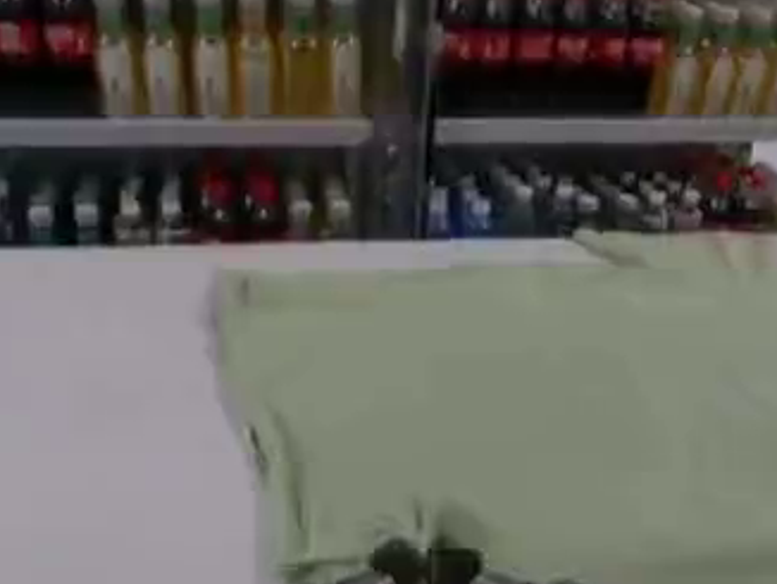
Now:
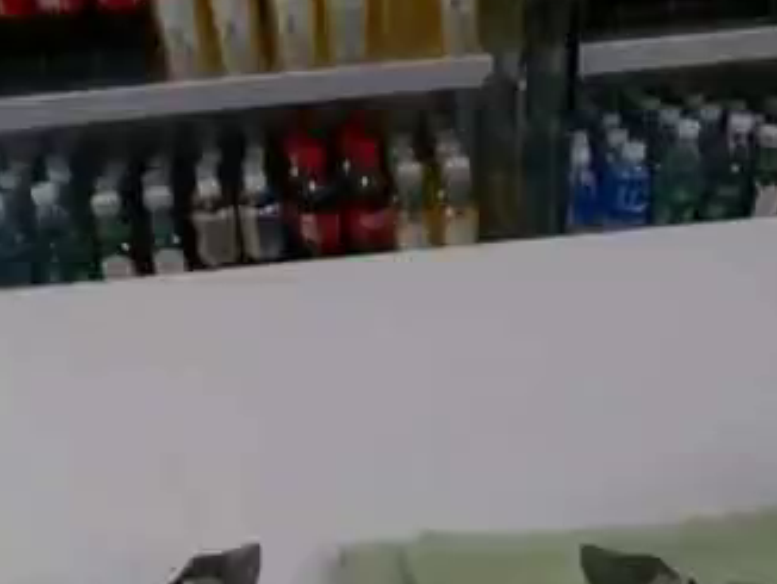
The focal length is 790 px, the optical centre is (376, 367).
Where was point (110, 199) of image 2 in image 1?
[45, 211]
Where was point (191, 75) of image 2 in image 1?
[123, 115]
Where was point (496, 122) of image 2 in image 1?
[374, 177]
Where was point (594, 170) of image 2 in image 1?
[451, 219]
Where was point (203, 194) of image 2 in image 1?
[125, 213]
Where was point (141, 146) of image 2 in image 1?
[73, 171]
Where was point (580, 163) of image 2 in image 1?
[438, 212]
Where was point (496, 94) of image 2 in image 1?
[374, 154]
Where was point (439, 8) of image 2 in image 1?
[330, 82]
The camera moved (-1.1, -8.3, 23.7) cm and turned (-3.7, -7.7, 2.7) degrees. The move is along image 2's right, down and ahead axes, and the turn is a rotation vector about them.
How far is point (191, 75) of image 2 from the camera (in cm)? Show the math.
Match in image 1: (123, 115)
Lens distortion: small
Without the rotation = (123, 115) rotated by (3.7, 7.7, -2.7) degrees = (219, 77)
Parallax in x = 219 - 191 = 28 px
Pixels from centre = 219 - 376 = -157 px
Depth = (focal length × move right - pixels from centre × move ahead) / parallax = (790 × (-1.1) - (-157) × 23.7) / 28 = (-869 - (-3720.9)) / 28 = 2851.9 / 28 = 101.9 cm
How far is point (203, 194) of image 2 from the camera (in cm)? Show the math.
Match in image 1: (125, 213)
Lens distortion: small
Without the rotation = (125, 213) rotated by (3.7, 7.7, -2.7) degrees = (227, 175)
Parallax in x = 227 - 203 = 24 px
Pixels from centre = 227 - 376 = -149 px
Depth = (focal length × move right - pixels from centre × move ahead) / parallax = (790 × (-1.1) - (-149) × 23.7) / 24 = (-869 - (-3531.3)) / 24 = 2662.3 / 24 = 110.9 cm
